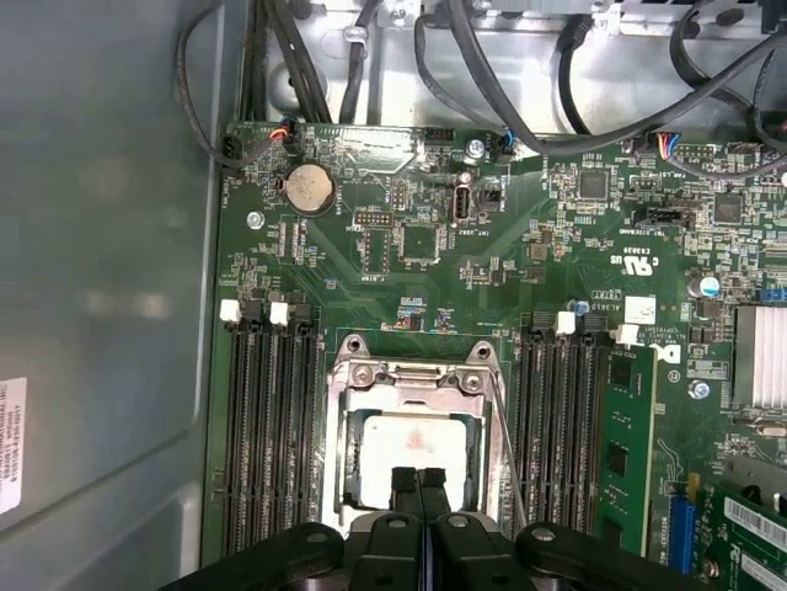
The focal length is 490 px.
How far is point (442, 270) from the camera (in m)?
0.211
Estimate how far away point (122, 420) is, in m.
0.152
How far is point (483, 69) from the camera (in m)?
0.159
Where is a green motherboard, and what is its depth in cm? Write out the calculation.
Position in the image: (424, 243)
Edge pixels: (214, 343), (733, 352)
Size in pixels = sqrt((733 - 214)**2 + (352 - 343)**2) = 519 px
Physical size ~ 22.4 cm
Distance = focal length * physical size / size in pixels = 490 * 22.4 / 519 = 21.1 cm
